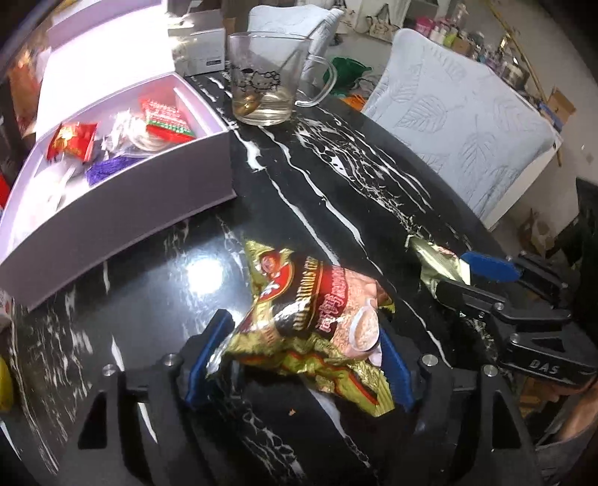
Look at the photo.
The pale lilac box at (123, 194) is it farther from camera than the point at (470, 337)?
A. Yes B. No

B

